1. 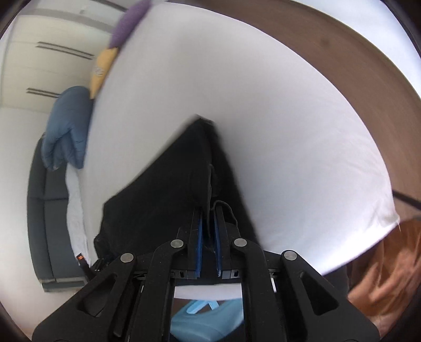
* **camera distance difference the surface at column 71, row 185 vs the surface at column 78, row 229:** 0.28 m
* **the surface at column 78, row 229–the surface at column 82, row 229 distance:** 0.09 m
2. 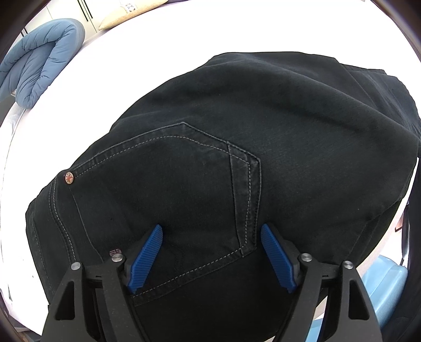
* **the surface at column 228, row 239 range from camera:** 0.12 m
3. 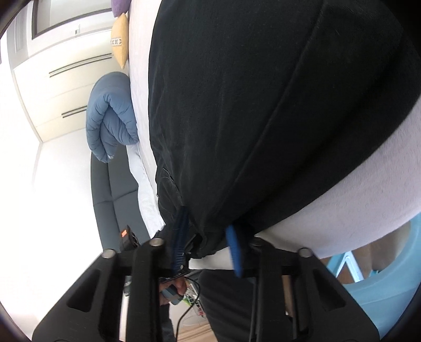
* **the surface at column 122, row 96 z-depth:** 0.94 m
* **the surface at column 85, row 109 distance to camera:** 2.26 m
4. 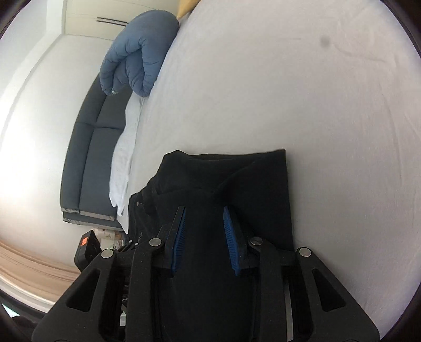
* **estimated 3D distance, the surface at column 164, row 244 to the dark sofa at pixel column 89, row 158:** 1.82 m
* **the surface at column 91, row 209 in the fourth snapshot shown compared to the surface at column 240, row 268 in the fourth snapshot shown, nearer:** the surface at column 240, row 268 in the fourth snapshot shown
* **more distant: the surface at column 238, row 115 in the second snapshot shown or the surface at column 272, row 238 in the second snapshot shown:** the surface at column 238, row 115 in the second snapshot shown
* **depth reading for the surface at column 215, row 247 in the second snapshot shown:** 0.12 m
